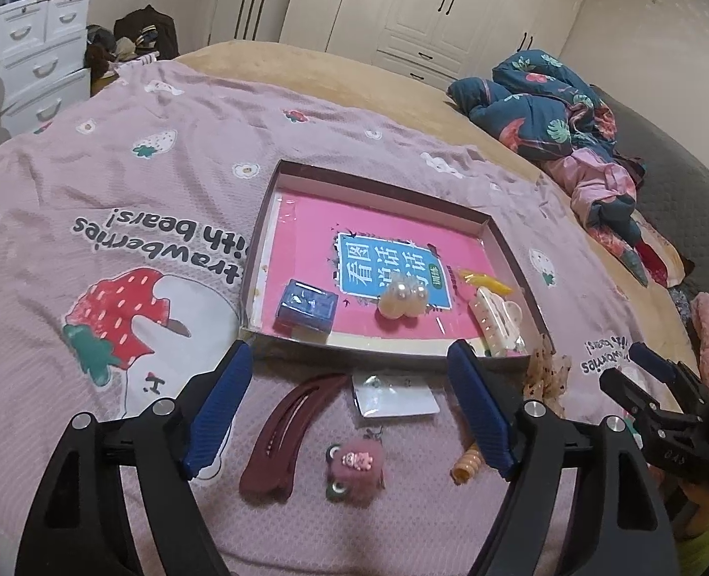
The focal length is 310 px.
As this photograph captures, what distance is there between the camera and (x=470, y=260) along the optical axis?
1.264 feet

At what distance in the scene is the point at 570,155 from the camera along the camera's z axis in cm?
85.7

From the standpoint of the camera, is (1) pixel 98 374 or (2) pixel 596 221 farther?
(2) pixel 596 221

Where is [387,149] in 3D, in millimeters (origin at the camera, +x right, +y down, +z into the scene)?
(59, -242, 506)

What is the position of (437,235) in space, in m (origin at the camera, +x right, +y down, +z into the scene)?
(0.110, -0.068, 0.396)

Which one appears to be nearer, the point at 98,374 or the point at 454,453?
the point at 98,374

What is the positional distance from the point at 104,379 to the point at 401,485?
0.21 metres

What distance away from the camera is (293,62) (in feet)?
3.00

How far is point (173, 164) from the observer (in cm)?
30.7

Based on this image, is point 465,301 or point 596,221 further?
point 596,221

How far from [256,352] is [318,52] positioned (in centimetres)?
161.7

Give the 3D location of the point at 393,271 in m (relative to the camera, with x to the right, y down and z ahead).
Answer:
(0.041, -0.017, 0.321)

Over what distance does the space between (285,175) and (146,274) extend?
0.643ft

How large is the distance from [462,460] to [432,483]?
0.03 meters

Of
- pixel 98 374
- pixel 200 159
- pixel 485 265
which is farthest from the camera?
pixel 485 265

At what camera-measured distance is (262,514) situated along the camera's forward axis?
0.14m

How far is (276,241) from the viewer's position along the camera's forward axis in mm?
299

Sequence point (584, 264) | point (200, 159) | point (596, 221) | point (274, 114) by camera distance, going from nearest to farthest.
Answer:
point (200, 159), point (274, 114), point (584, 264), point (596, 221)

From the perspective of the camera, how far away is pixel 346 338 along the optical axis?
25.5cm

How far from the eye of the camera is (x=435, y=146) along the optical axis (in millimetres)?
580

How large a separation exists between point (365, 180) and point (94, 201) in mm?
320

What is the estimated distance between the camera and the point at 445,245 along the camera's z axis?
0.39 m

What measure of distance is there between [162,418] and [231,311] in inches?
6.94
